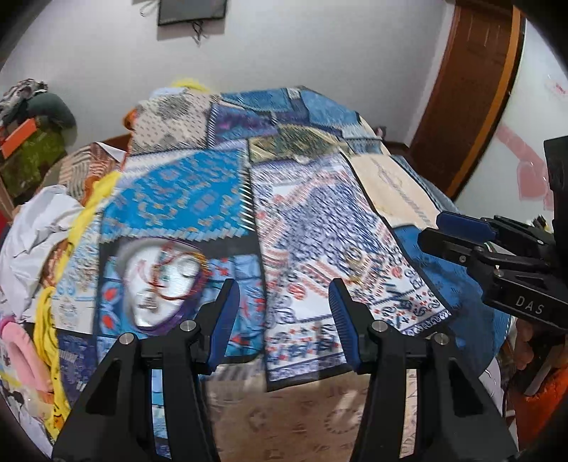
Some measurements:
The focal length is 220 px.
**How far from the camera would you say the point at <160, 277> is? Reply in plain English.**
18.3 centimeters.

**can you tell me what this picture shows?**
a room with a patchwork-covered surface holding a round whitish container with small items in it, piles of fabric and other clutter on the left, and black gripper parts reaching in from the bottom and right.

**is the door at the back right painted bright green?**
no, the door at the back right is brown.

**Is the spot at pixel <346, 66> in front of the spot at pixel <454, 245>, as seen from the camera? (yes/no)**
No

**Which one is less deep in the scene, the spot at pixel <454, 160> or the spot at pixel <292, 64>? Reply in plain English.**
The spot at pixel <292, 64> is nearer the lens.

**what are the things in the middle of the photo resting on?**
they're on a surface covered with a patchwork-style cloth in blue, white, purple and tan.

